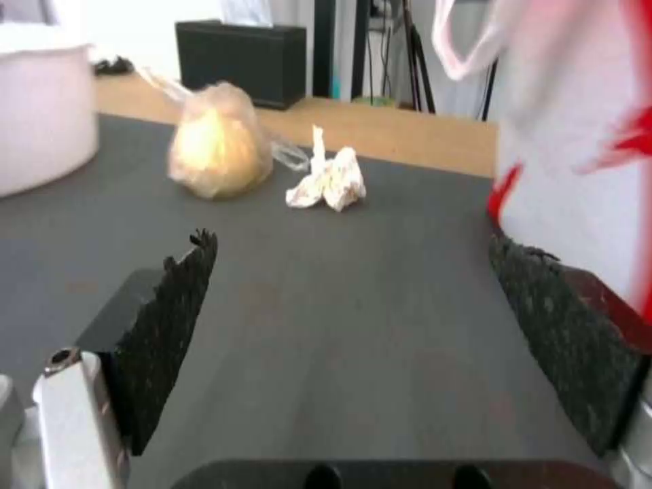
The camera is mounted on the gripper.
- pixel column 582, row 22 depth estimate: 5 inches
- camera depth of pixel column 70, row 95: 12 inches
- measured distance pixel column 70, row 95 to the tissue at column 327, row 180: 10 inches
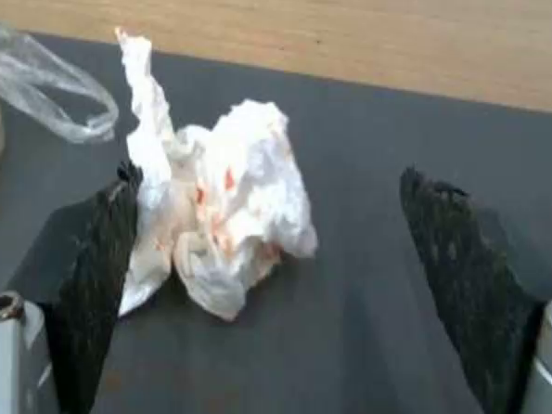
- the crumpled white tissue at column 222, row 209 depth estimate: 4 inches
- camera depth of pixel column 102, row 67: 8 inches
- measured distance the crumpled white tissue at column 222, row 209 to pixel column 102, row 67: 4 inches
